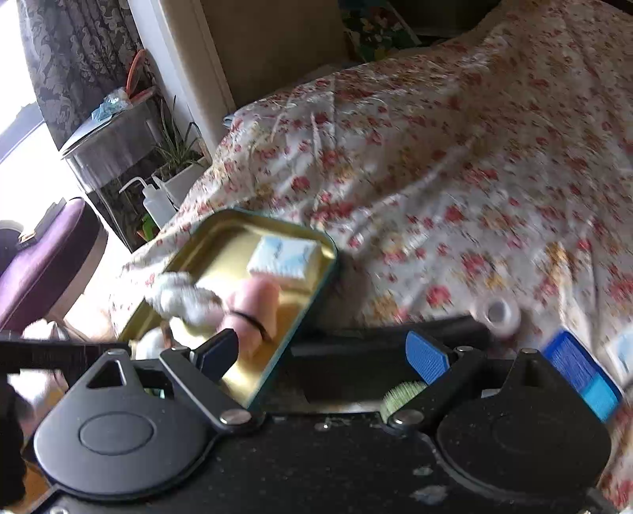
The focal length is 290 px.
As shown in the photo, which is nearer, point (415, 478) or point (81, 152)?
point (415, 478)

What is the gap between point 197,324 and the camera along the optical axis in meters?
0.273

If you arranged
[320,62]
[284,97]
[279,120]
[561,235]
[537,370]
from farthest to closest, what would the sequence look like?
[320,62]
[284,97]
[279,120]
[561,235]
[537,370]

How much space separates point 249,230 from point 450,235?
0.852ft

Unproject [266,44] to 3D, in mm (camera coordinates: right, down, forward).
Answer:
(-116, -431, 468)

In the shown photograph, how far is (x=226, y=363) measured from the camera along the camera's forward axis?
10.8 cm

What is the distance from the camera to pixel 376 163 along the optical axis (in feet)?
1.189

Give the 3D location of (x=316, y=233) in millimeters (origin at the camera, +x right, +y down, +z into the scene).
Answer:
(-9, -30, 334)

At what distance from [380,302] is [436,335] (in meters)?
0.090

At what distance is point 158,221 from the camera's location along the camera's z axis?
64.6cm

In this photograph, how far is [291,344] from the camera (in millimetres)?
261

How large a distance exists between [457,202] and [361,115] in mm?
178

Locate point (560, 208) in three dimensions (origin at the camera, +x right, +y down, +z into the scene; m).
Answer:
(0.312, -0.068, 0.294)

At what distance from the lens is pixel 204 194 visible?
0.446 m

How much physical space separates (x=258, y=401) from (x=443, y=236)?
26.2cm

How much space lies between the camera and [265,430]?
0.172 ft

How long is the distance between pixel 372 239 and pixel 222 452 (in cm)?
30.9

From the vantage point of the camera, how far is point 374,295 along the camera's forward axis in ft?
1.012

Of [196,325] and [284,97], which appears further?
[284,97]

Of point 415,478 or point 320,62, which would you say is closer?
point 415,478

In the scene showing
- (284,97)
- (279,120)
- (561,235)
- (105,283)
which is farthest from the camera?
(105,283)

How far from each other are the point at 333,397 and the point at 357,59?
2.383ft

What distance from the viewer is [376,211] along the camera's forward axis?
0.356 meters
